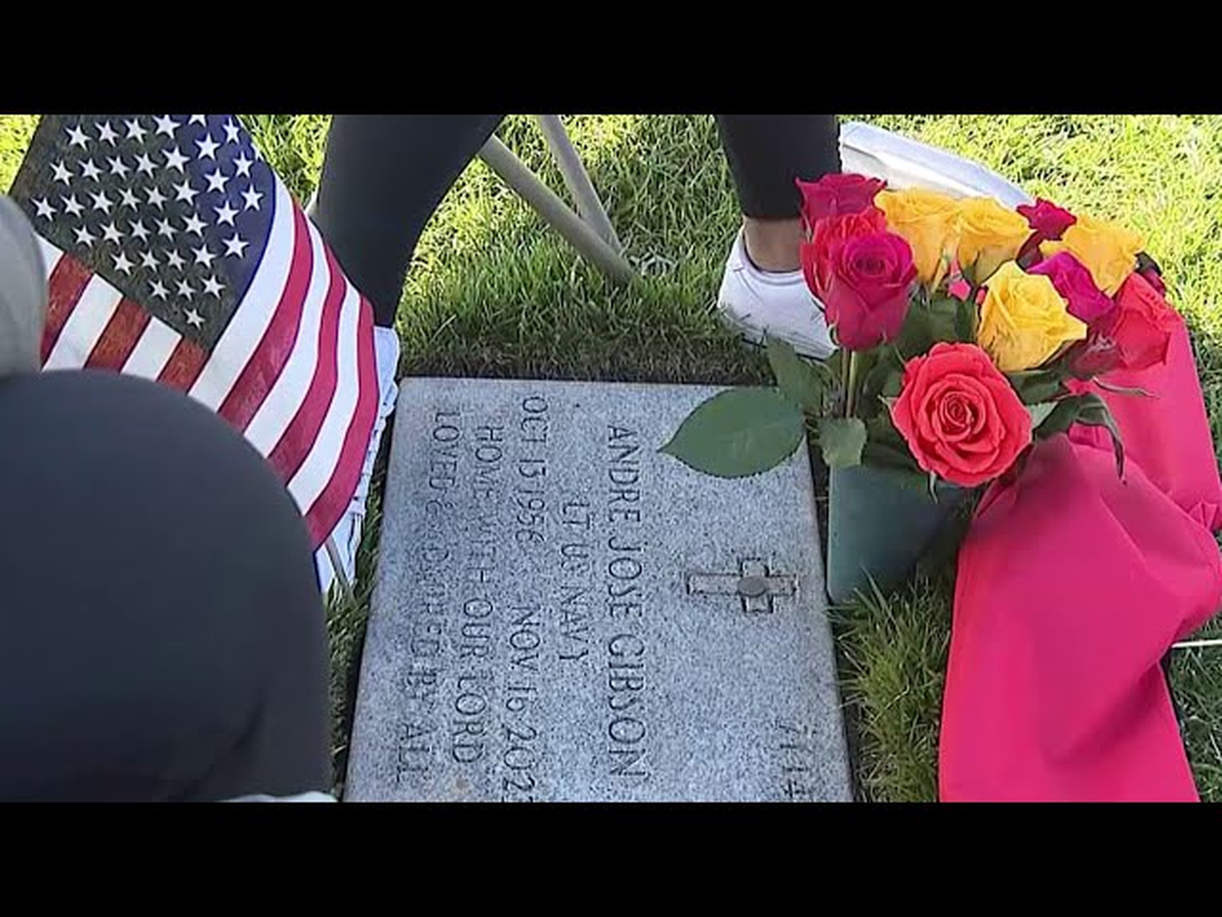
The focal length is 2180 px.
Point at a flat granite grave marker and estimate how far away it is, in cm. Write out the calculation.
Position in the image: (590, 612)
Opposite edges: (384, 532), (839, 707)
Apparent span = √((839 − 384)² + (707 − 532)²) = 487 px
Real span ≈ 34.4 cm
Distance from the camera = focal length × real span / apparent span = 2180 × 34.4 / 487 = 154.0 cm
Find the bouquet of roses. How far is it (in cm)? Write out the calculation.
Position in the image: (942, 339)
Opposite edges: (663, 449), (1156, 274)
Apparent span = √((1156 − 663)² + (449 − 274)²) = 523 px
Real span ≈ 33.4 cm
Distance from the camera = focal length × real span / apparent span = 2180 × 33.4 / 523 = 139.2 cm
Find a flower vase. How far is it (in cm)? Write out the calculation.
Position in the image: (879, 528)
Opposite edges: (827, 575), (942, 484)
Apparent span = √((942 − 827)² + (575 − 484)²) = 147 px
Real span ≈ 10.1 cm
Distance from the camera = focal length × real span / apparent span = 2180 × 10.1 / 147 = 149.8 cm
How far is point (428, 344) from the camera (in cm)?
170.8
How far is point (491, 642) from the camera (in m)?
1.520
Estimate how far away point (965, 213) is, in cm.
140.1
